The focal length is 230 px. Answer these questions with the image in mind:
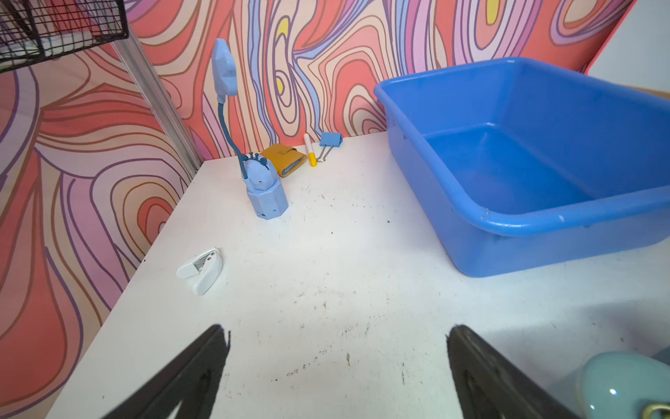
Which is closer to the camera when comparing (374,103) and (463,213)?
(463,213)

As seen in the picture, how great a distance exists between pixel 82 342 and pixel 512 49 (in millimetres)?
948

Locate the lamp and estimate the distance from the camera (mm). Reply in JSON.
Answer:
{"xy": [267, 192], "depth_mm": 384}

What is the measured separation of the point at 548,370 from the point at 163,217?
65.4cm

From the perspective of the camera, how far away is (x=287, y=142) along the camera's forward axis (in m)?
0.63

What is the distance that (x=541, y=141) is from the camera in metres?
0.43

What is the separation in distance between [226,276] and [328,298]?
15.7 cm

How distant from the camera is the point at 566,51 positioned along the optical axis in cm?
54.8

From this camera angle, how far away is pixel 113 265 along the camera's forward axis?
391 millimetres

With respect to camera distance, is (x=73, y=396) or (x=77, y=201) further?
(x=77, y=201)

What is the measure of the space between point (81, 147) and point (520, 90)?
2.564 ft

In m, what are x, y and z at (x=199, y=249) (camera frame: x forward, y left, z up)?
(0.388, 0.227, -0.068)

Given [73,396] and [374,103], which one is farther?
[374,103]

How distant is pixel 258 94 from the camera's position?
0.55 meters

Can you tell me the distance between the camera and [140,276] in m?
0.36

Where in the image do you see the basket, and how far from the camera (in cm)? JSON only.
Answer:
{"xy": [543, 221], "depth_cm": 18.4}

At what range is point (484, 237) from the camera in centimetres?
22.7

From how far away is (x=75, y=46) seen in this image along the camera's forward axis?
243 millimetres

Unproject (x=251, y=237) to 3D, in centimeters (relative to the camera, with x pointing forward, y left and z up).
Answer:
(39.2, 14.3, -4.9)
